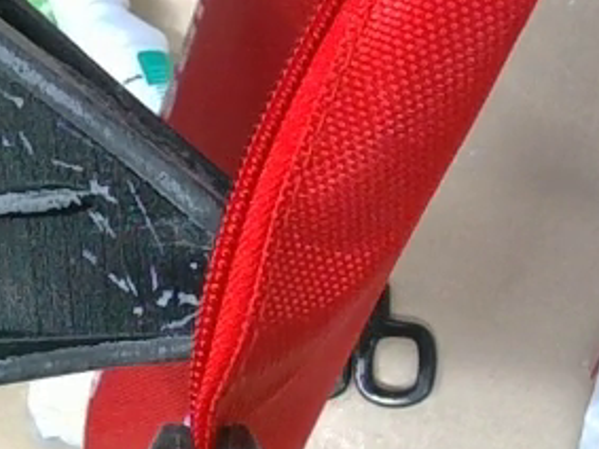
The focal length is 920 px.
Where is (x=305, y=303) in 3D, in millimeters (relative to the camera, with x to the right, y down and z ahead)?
(1, 12, 133)

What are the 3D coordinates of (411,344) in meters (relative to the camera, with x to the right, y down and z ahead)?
(0.041, 0.045, 0.345)

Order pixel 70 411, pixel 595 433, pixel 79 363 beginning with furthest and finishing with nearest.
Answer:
pixel 70 411, pixel 595 433, pixel 79 363

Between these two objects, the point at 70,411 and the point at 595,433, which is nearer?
the point at 595,433

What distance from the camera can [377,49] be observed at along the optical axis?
124 millimetres

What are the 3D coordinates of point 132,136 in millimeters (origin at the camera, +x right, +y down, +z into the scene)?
(-21, -11, 115)

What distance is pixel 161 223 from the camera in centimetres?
11.8

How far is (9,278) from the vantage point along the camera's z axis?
117 mm

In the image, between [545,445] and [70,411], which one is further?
[70,411]

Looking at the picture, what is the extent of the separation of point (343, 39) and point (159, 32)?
0.251 m

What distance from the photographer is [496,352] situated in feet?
1.099

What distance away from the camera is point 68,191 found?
4.53 inches

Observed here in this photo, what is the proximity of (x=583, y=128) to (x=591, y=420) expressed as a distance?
99 mm

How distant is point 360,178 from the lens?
0.129 m

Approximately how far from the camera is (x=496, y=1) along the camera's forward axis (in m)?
0.125

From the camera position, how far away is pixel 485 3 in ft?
0.410

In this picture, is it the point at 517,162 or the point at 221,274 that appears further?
the point at 517,162

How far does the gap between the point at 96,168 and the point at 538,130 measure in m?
0.242

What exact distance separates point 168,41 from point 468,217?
0.143m

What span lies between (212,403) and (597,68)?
239mm

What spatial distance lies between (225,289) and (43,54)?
37 mm

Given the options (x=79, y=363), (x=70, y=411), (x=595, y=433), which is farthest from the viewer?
(x=70, y=411)

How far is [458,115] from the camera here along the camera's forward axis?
0.132 m
